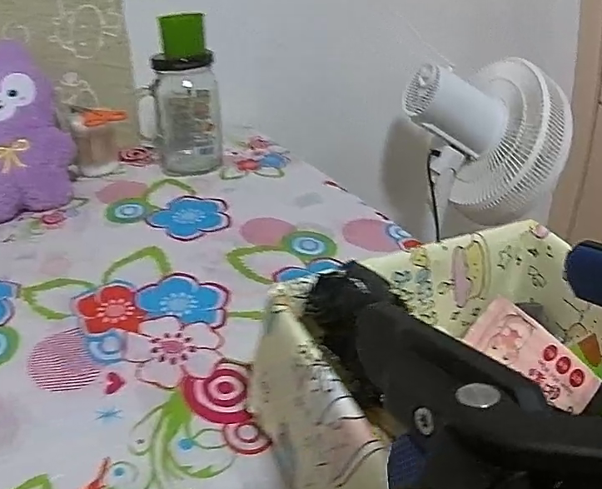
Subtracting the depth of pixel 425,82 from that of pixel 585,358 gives -49.7 centimetres.
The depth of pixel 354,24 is 78.1 centimetres.
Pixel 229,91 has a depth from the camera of 72.3 centimetres.
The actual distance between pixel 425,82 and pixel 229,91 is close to 30.1 centimetres.
